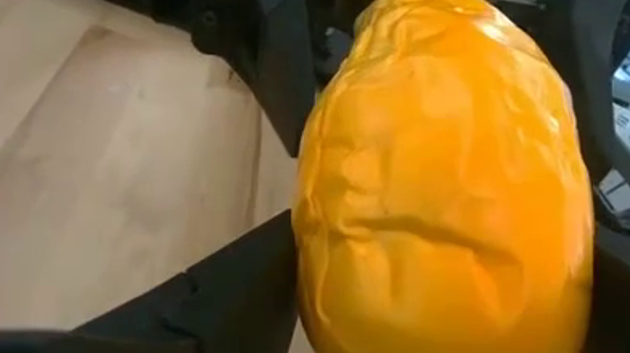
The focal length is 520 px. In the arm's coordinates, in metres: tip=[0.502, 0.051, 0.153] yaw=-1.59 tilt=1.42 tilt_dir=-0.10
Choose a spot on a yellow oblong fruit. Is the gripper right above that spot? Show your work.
Yellow oblong fruit: pixel (445, 215)
Going straight down, the gripper lands at: (441, 229)
Offset right in the picture ≈ -0.013 m
Offset up in the picture ≈ -0.024 m, ignoring height (the point only appears above the landing spot because of the viewpoint)
Picture right, in the arm's axes = (cos(yaw), sin(yaw)) = (cos(-1.59), sin(-1.59)) = (-0.019, -1.000)
Picture up, in the arm's axes = (-sin(yaw), cos(yaw)) = (1.000, -0.019)
Move = offset right × picture right + offset up × picture up = -0.013 × (-0.019, -1.000) + (-0.024) × (1.000, -0.019) = (-0.024, 0.013) m
New position = tip + move = (0.502, 0.051) + (-0.024, 0.013) = (0.478, 0.064) m
Length of the move = √((-0.024)² + 0.013²) = 0.027 m
Lined up (within 0.02 m)? 0.027 ≥ 0.02, so no
